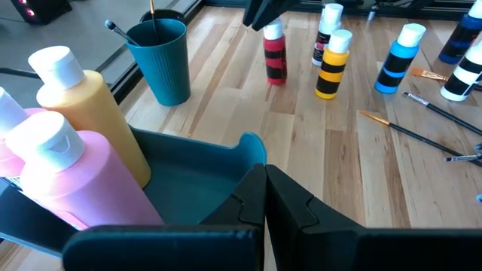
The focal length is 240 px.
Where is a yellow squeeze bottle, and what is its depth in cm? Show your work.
Location: (94, 113)
Edge pixels: (31, 56), (139, 146)
Size in the image = √((139 - 31)² + (146 - 56)²) = 141 px
Actual size ≈ 11.9 cm
Depth = focal length × actual size / size in the image = 240 × 11.9 / 141 = 20.3 cm
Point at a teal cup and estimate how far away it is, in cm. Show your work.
Location: (162, 60)
Edge pixels: (137, 64), (187, 61)
Size in the image = √((187 - 137)² + (64 - 61)²) = 50 px
Actual size ≈ 6.6 cm
Depth = focal length × actual size / size in the image = 240 × 6.6 / 50 = 31.7 cm
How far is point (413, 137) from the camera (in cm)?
32.2
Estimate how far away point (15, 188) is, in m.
0.201
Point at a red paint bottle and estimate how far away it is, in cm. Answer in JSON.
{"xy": [275, 60], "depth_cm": 37.2}
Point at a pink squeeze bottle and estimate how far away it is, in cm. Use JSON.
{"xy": [83, 169], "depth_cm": 13.7}
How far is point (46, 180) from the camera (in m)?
0.131
